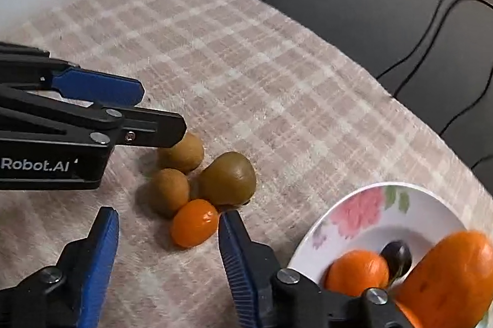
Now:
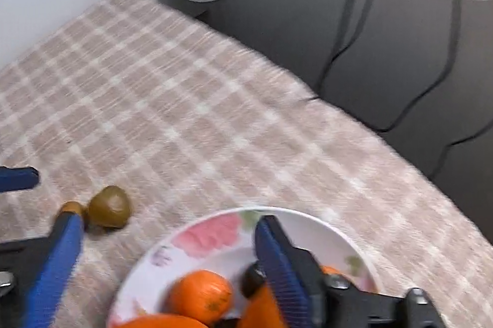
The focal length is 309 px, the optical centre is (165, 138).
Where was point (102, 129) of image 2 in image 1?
[192, 91]
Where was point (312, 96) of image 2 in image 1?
[390, 95]
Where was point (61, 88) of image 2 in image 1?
[128, 41]
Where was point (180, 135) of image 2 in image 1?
[286, 110]
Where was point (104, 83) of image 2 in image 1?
[186, 44]
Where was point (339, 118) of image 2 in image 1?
[414, 118]
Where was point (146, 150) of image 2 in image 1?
[252, 121]
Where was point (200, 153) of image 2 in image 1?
[310, 131]
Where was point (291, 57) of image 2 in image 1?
hidden
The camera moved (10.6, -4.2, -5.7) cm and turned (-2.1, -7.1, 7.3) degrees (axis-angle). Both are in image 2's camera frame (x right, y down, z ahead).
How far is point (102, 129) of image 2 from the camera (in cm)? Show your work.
Match in image 1: (192, 91)
Lens distortion: small
With the camera's turn undone = (192, 91) rotated by (2.1, 7.1, -7.3) degrees = (224, 73)
Shift in x = 224 - 102 = 122 px
Pixels from centre = 224 - 165 = 59 px
Depth = (focal length · move right - pixels from centre · move ahead) / shift = (309 · 10.6 - 59 · (-5.7)) / 122 = (3275.4 - (-336.3)) / 122 = 3611.7 / 122 = 29.6 cm
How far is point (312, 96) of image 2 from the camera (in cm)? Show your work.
Match in image 1: (390, 95)
Lens distortion: too large to triangulate
Estimated depth ≈ 27.3 cm
